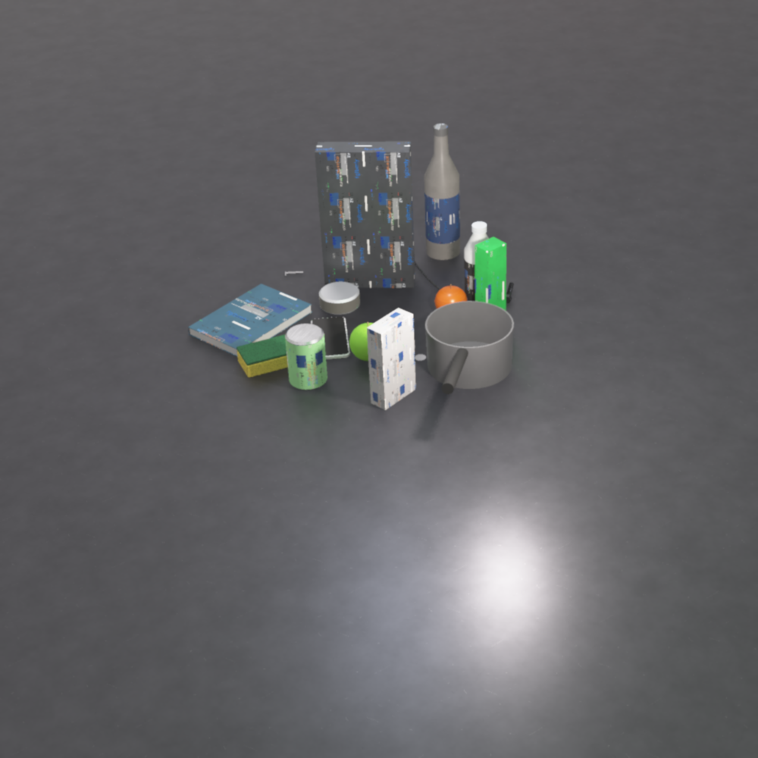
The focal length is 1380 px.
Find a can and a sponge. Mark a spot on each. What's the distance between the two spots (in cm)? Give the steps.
Can: at (339, 298), depth ≈ 287.2 cm
Sponge: at (263, 356), depth ≈ 270.3 cm
Offset across the image ≈ 19.0 cm
Depth offset = 287.2 - 270.3 = 16.9 cm
Distance = sqrt(offset across the image^2 + depth offset^2) = sqrt(19.0^2 + 16.9^2) = 25.4 cm
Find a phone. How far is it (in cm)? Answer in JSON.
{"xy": [334, 336], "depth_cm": 279.9}
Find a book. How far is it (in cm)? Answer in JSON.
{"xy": [250, 318], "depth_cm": 285.1}
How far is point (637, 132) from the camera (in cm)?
356.5
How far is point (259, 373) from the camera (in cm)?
270.8
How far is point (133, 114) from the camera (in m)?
3.802
